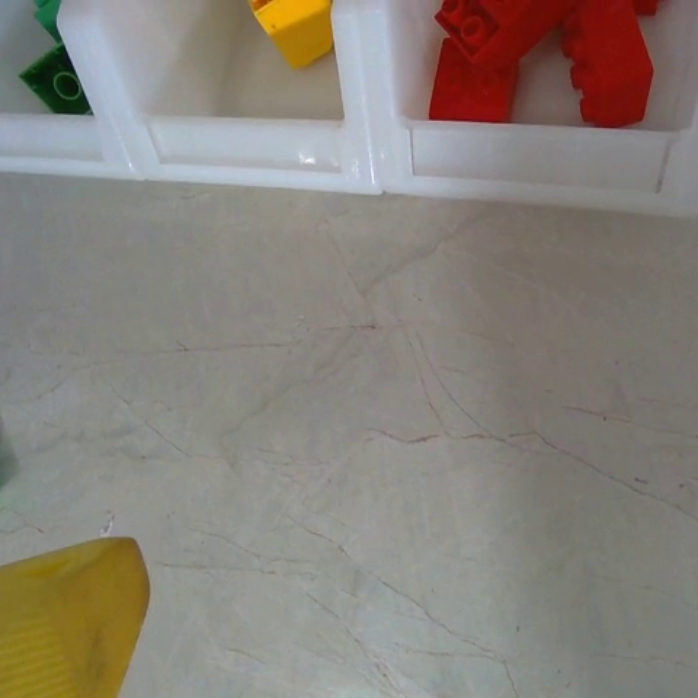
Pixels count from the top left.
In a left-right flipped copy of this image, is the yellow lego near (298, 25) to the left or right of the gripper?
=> right
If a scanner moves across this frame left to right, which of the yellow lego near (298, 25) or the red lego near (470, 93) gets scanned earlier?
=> the yellow lego
